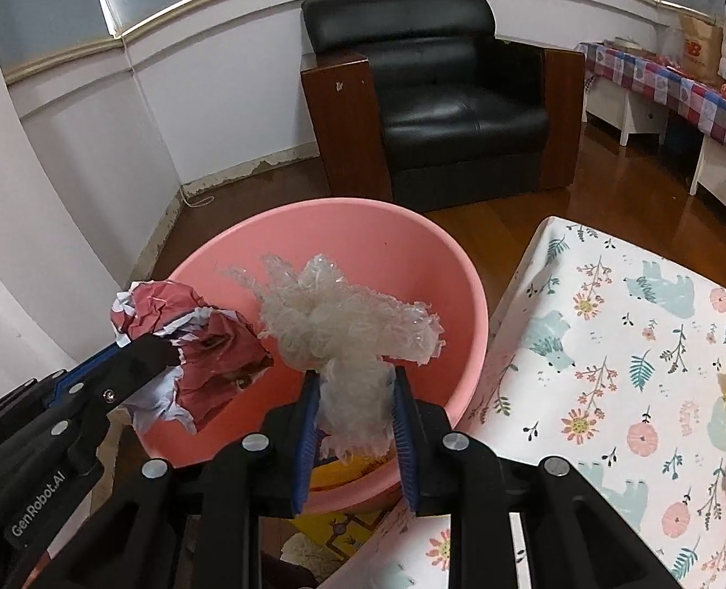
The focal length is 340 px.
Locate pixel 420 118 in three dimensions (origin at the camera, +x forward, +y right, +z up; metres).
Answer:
(0.876, 0.169, 0.507)

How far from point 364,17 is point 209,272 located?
1.323 metres

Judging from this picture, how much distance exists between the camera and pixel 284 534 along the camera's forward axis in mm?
499

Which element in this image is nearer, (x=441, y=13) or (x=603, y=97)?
(x=441, y=13)

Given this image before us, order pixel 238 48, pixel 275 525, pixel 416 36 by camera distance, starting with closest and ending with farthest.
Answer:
pixel 275 525 < pixel 416 36 < pixel 238 48

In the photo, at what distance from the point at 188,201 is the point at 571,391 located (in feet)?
6.060

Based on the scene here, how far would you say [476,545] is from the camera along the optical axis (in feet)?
0.149

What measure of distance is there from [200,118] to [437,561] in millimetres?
1791

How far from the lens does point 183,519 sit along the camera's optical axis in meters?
0.060

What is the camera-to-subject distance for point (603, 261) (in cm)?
20.4

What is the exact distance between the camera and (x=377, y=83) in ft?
3.618

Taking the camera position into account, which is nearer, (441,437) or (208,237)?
(441,437)

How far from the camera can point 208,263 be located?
9.80 inches

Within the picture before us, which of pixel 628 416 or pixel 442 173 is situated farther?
pixel 442 173

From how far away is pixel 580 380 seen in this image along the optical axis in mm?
160

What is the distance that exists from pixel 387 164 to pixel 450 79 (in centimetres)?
58.2

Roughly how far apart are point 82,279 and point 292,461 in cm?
83.2

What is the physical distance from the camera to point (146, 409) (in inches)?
5.10

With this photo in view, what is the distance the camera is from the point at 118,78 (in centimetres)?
97.4

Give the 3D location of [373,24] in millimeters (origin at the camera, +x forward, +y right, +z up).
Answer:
(1023, 49, 1063)

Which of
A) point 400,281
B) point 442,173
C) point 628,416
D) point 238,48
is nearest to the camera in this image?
point 628,416

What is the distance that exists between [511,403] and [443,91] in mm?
1181

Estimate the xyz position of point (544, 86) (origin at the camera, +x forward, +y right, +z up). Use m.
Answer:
(0.788, 0.565, 0.639)
